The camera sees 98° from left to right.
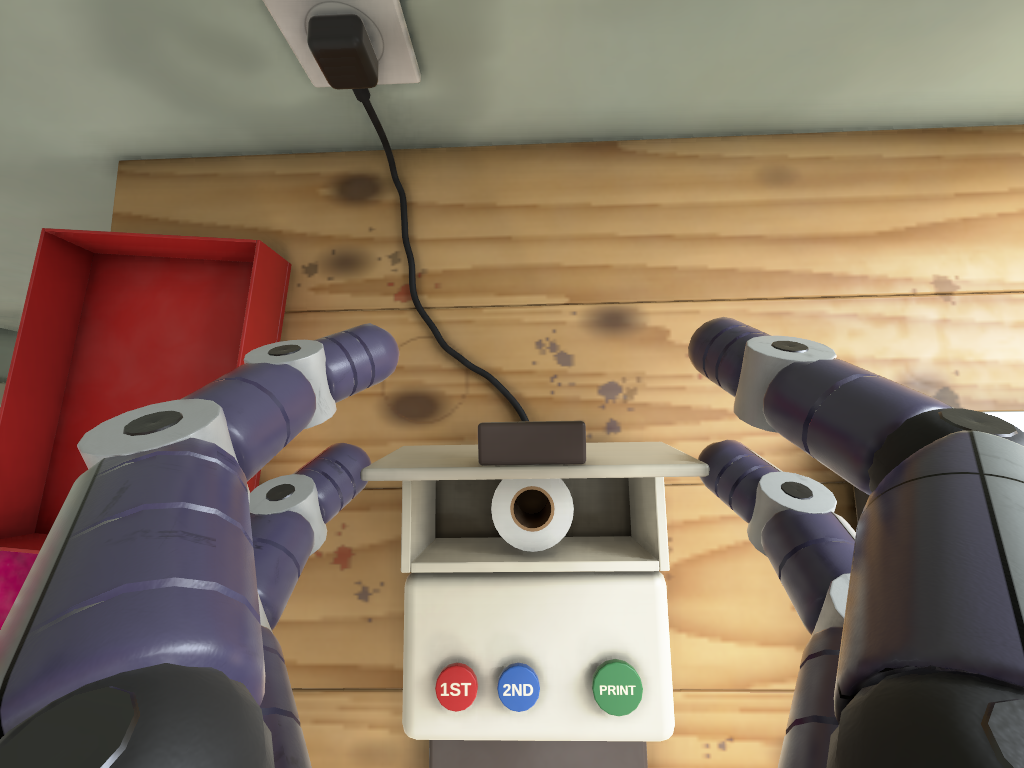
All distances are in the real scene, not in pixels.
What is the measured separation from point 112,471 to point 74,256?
46.1cm

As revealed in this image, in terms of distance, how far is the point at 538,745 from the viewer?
1.056 ft

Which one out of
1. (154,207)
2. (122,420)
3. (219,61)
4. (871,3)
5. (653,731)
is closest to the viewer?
(122,420)

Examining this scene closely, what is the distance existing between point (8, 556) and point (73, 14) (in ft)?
5.38

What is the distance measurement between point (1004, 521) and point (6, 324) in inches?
59.76

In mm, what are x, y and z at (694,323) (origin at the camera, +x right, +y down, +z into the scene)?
(161, -54, 391)

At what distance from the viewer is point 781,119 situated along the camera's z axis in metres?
0.40

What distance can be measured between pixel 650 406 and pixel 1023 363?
0.32 m

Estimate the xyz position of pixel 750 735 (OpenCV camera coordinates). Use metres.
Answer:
(0.186, 0.274, 0.345)

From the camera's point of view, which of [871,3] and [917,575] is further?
[871,3]

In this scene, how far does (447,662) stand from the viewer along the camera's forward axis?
257mm

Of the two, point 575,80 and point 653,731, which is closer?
point 653,731

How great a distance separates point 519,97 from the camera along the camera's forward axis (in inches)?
14.41

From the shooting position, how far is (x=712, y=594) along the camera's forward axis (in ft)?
1.18

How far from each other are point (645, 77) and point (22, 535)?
0.63m

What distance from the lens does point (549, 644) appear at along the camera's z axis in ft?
0.84

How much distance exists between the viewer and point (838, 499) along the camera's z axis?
36.6cm

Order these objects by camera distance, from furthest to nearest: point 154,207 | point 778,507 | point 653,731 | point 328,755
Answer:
point 154,207, point 328,755, point 653,731, point 778,507

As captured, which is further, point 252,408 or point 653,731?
point 653,731

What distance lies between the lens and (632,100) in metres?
0.37

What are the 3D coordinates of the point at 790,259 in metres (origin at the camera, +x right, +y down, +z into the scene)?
(0.249, -0.111, 0.396)

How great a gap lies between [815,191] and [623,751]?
1.609 feet

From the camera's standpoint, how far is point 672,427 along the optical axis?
0.38 meters
